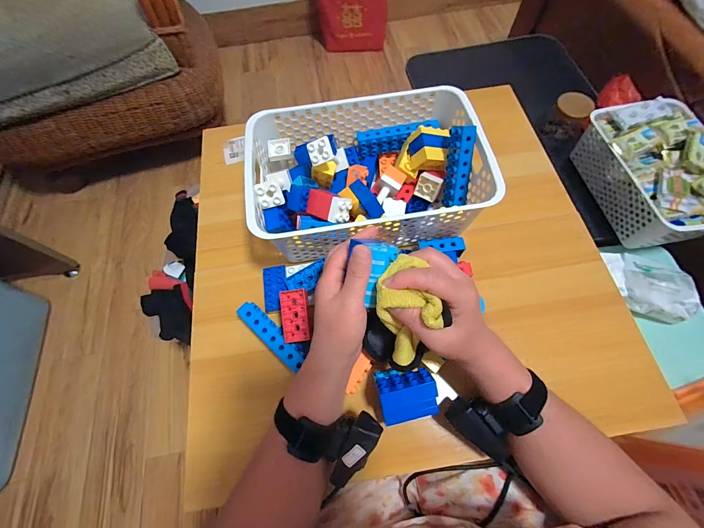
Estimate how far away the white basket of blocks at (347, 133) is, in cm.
43.0
